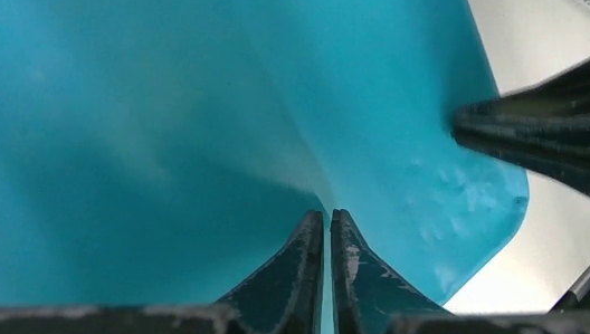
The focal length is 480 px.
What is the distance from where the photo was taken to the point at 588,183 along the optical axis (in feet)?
0.414

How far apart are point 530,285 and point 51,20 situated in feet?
0.950

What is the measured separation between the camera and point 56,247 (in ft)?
0.378

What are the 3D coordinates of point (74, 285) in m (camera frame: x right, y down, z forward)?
(-0.052, 0.028, 0.118)

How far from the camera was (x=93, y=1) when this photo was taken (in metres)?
0.114

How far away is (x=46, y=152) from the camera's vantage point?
0.111 m

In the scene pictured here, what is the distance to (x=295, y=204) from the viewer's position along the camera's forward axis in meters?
0.145

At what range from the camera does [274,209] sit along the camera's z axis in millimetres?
141

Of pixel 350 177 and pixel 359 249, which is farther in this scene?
pixel 350 177

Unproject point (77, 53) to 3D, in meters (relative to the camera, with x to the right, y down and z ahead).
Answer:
(-0.050, -0.026, 0.114)

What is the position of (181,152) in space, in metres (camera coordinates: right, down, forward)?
(-0.028, -0.004, 0.124)

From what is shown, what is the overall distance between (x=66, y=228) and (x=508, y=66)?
0.234m

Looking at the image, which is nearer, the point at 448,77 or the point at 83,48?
the point at 83,48

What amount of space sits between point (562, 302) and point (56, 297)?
0.307 meters

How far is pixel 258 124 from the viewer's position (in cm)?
13.4

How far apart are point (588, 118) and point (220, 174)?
0.098m

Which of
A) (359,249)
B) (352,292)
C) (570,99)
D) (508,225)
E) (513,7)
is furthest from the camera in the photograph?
(513,7)

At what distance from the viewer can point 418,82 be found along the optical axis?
0.157 m

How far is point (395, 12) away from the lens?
0.487 feet

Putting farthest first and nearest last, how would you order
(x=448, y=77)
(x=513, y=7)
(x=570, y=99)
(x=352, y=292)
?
(x=513, y=7) > (x=448, y=77) > (x=570, y=99) > (x=352, y=292)

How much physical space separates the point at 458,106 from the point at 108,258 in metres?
0.120

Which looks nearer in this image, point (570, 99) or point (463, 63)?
point (570, 99)
